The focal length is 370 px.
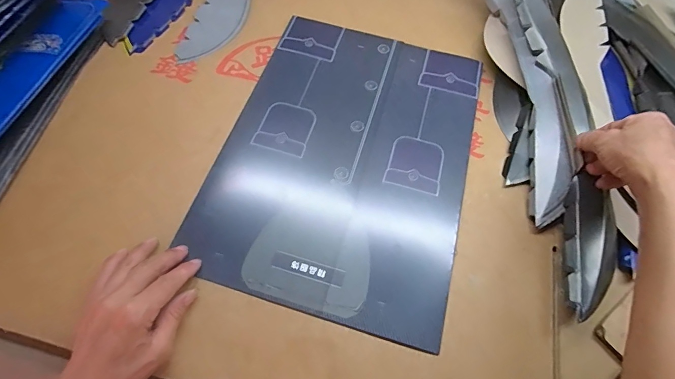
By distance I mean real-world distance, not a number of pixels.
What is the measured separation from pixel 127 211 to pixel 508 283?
406mm

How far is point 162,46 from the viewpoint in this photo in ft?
1.654

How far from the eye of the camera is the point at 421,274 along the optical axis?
1.248 ft

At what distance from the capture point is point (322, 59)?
50.3 centimetres

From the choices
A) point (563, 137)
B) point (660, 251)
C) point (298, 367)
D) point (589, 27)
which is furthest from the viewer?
point (589, 27)

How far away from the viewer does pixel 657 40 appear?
0.529 meters

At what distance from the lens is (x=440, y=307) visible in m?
0.367

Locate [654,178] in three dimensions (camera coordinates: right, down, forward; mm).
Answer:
(245, -9, 288)

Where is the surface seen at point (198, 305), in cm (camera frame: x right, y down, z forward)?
(-13.1, 11.0, 35.3)

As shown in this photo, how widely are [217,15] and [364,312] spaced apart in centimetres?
45.3

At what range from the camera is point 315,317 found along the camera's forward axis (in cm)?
35.7

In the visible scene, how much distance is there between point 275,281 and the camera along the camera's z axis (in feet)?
1.208

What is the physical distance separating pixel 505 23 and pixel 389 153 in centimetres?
26.5

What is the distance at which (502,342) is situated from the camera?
1.177 ft

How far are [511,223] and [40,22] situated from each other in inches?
25.13

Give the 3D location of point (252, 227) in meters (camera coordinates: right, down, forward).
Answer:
(-0.089, 0.040, 0.393)

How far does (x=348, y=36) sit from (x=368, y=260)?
0.324 m

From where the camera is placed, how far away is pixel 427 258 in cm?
38.8

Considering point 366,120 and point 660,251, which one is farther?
point 366,120

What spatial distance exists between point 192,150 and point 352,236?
21.1 centimetres

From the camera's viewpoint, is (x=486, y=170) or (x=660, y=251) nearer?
(x=660, y=251)

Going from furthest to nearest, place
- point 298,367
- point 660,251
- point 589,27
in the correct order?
point 589,27 > point 298,367 > point 660,251

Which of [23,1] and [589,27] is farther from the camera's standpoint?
[589,27]
